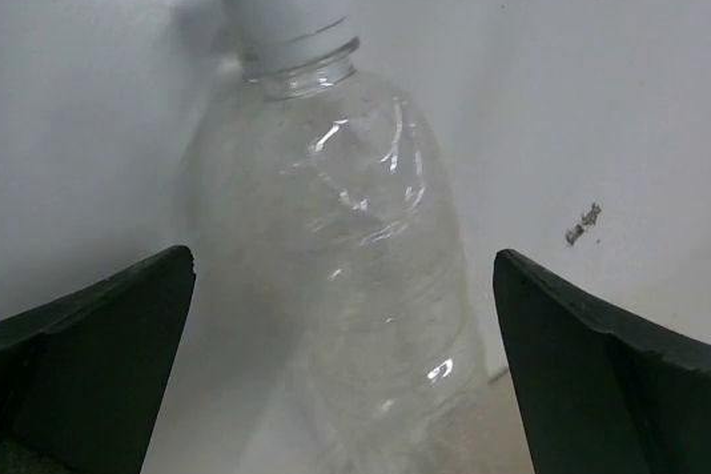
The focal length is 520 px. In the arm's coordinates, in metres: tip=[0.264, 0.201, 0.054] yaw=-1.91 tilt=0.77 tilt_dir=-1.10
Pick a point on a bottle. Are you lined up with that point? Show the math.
Bottle: at (329, 223)
Spot straight below the gripper: (276, 211)
Offset right in the image ≈ 0.021 m
Offset up in the image ≈ -0.008 m
Image right, in the arm's axes = (cos(yaw), sin(yaw)) = (cos(-1.91), sin(-1.91)) = (-0.333, -0.943)
Image up, in the arm's axes = (-sin(yaw), cos(yaw)) = (0.943, -0.333)
Move = offset right · image right + offset up · image up = 0.021 · (-0.333, -0.943) + (-0.008) · (0.943, -0.333) = (-0.015, -0.017) m
New position = tip + move = (0.264, 0.201) + (-0.015, -0.017) = (0.249, 0.184) m
Distance to move = √((-0.015)² + (-0.017)²) = 0.023 m
Lined up (within 0.02 m)? 0.023 ≥ 0.02, so no
